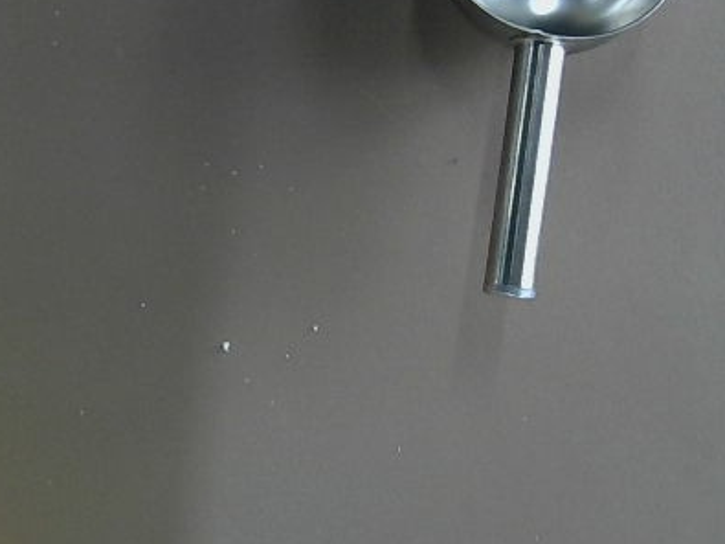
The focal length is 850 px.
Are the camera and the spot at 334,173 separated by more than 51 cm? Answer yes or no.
no
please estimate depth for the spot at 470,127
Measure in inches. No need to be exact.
14 in
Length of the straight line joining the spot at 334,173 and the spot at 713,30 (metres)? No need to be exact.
0.17 m
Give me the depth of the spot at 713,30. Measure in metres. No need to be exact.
0.35 m
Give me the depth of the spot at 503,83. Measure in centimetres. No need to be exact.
35 cm
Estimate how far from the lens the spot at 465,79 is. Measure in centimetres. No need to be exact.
35 cm
